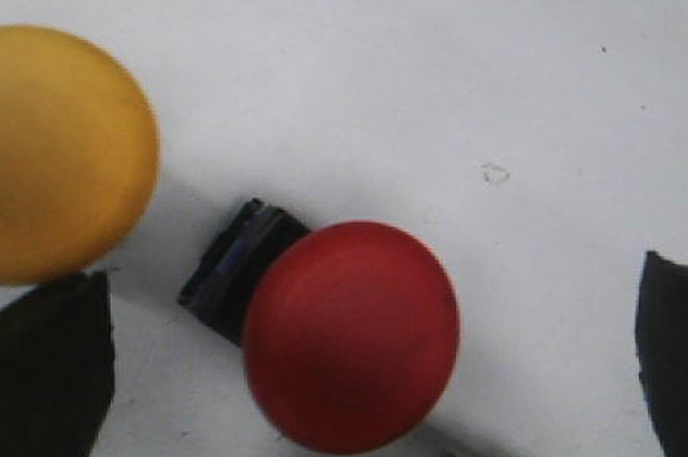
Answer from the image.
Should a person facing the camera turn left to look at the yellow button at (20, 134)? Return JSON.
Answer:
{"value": "no"}
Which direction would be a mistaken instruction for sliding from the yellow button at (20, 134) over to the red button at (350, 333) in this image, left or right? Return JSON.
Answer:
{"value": "left"}
